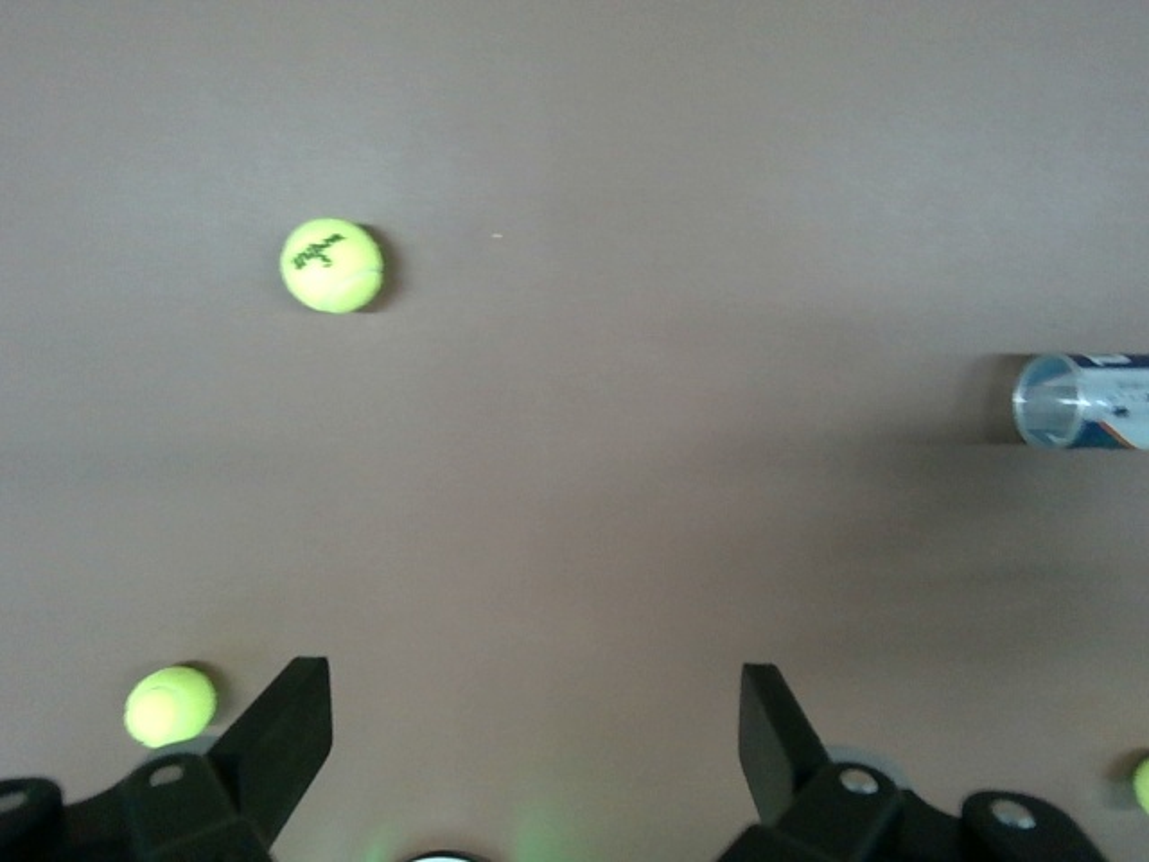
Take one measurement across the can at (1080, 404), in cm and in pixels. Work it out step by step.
Physical size ≈ 6.9 cm
Endpoints: (1080, 354), (1080, 448)
Size in pixels = 448 - 354 = 94 px
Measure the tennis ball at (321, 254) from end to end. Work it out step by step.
Physical size ≈ 6.9 cm
Endpoints: (296, 229), (367, 300)
Size in pixels = sqrt((367 - 296)^2 + (300 - 229)^2) = 100 px
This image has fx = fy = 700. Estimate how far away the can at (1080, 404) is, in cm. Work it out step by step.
Distance = focal length * physical size / size in pixels = 700 * 6.9 / 94 = 51.4 cm
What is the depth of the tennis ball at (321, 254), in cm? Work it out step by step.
Distance = focal length * physical size / size in pixels = 700 * 6.9 / 100 = 48.3 cm
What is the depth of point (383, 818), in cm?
68.4
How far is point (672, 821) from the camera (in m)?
0.68
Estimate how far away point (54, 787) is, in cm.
13.0
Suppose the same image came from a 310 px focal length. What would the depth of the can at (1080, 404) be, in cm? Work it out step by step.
Distance = focal length * physical size / size in pixels = 310 * 6.9 / 94 = 22.8 cm
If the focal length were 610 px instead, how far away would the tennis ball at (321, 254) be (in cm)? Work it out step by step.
Distance = focal length * physical size / size in pixels = 610 * 6.9 / 100 = 42.1 cm
